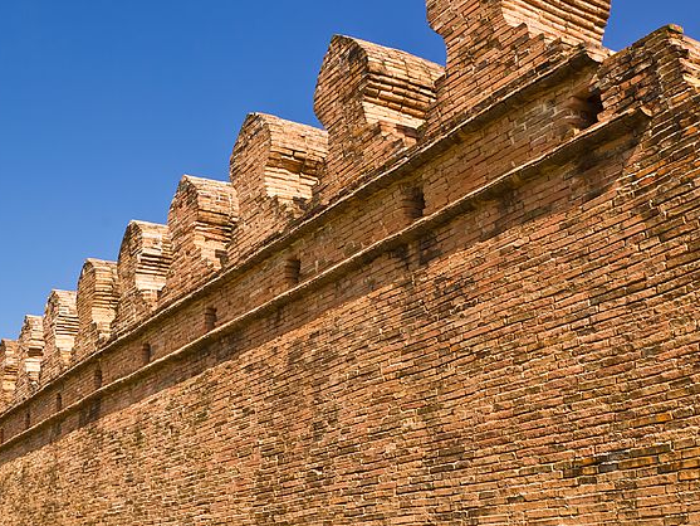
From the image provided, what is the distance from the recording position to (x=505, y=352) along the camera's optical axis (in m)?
5.45

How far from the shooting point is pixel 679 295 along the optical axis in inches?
183

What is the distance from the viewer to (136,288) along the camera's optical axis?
10199mm

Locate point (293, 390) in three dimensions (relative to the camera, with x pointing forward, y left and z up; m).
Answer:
(7.18, 0.42, -0.94)

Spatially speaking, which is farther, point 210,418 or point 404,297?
point 210,418

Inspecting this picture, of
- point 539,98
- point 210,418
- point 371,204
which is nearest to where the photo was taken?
point 539,98

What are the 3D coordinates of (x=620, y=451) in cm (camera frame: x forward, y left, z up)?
(472, -128, -89)

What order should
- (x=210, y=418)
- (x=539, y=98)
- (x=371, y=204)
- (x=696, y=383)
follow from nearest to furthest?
(x=696, y=383) < (x=539, y=98) < (x=371, y=204) < (x=210, y=418)

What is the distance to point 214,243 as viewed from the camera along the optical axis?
9.18m

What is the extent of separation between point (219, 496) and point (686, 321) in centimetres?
446

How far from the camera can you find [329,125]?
290 inches

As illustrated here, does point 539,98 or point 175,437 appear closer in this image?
point 539,98

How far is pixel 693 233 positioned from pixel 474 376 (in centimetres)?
152

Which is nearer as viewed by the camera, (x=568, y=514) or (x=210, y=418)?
(x=568, y=514)

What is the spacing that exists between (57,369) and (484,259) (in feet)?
26.3

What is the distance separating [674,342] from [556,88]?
1.64 meters

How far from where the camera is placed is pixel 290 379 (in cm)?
725

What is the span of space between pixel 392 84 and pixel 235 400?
281 cm

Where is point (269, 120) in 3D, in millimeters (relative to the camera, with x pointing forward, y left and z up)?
(8209, 678, 1199)

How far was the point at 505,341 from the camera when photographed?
5.47 meters

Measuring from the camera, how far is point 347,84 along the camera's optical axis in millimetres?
7182

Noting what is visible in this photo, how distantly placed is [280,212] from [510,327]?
9.38ft

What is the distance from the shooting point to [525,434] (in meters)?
5.20
